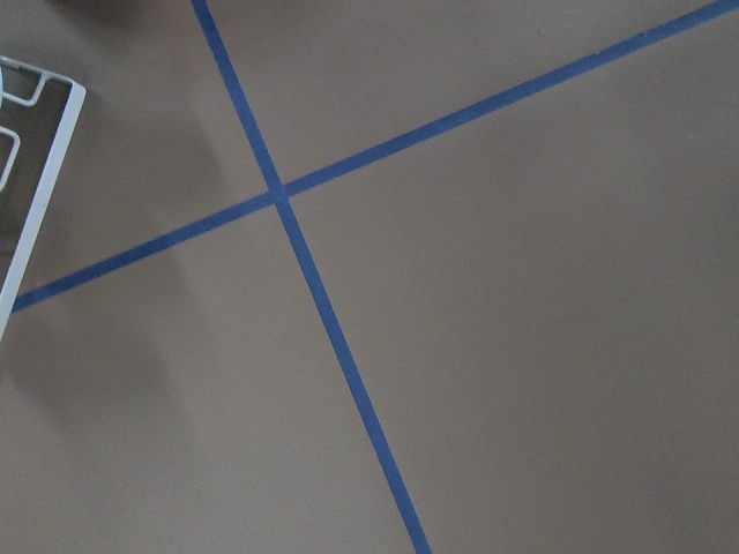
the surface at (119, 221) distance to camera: 380 mm.
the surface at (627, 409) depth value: 352 mm.
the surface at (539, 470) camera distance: 355 mm.
